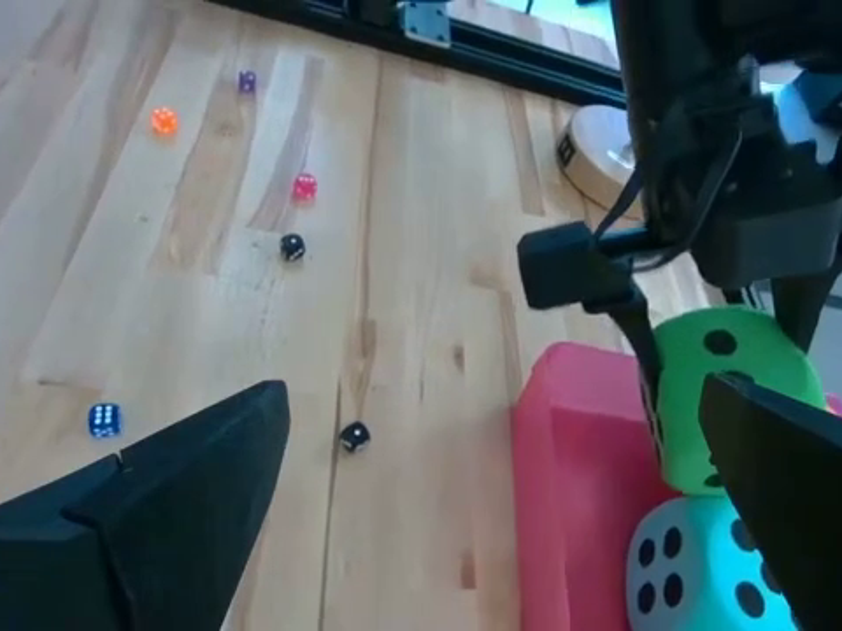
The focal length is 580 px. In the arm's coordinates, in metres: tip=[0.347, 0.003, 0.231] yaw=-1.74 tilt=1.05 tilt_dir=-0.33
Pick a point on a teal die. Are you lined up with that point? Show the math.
Teal die: pixel (700, 586)
Where the gripper would land, going straight down: (347, 629)
Gap right in the picture ≈ 0.171 m
Gap up in the picture ≈ 0.018 m
Picture right, in the arm's axes = (cos(yaw), sin(yaw)) = (cos(-1.74), sin(-1.74)) = (-0.168, -0.986)
Picture up, in the arm's axes = (-sin(yaw), cos(yaw)) = (0.986, -0.168)
Move = gap right × picture right + gap up × picture up = 0.171 × (-0.168, -0.986) + 0.018 × (0.986, -0.168) = (-0.011, -0.172) m
New position = tip + move = (0.347, 0.003) + (-0.011, -0.172) = (0.336, -0.169) m
Length of the move = √((-0.011)² + (-0.172)²) = 0.172 m
Lined up (within 0.02 m)? 0.172 ≥ 0.02, so no
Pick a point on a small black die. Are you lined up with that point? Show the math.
Small black die: pixel (355, 435)
Where the gripper would land, going straight down: (347, 629)
Gap right in the picture ≈ -0.009 m
Gap up in the picture ≈ 0.101 m
Picture right, in the arm's axes = (cos(yaw), sin(yaw)) = (cos(-1.74), sin(-1.74)) = (-0.168, -0.986)
Picture up, in the arm's axes = (-sin(yaw), cos(yaw)) = (0.986, -0.168)
Move = gap right × picture right + gap up × picture up = -0.009 × (-0.168, -0.986) + 0.101 × (0.986, -0.168) = (0.101, -0.008) m
New position = tip + move = (0.347, 0.003) + (0.101, -0.008) = (0.448, -0.005) m
Length of the move = √(0.101² + (-0.008)²) = 0.101 m
Lined up (within 0.02 m)? 0.101 ≥ 0.02, so no
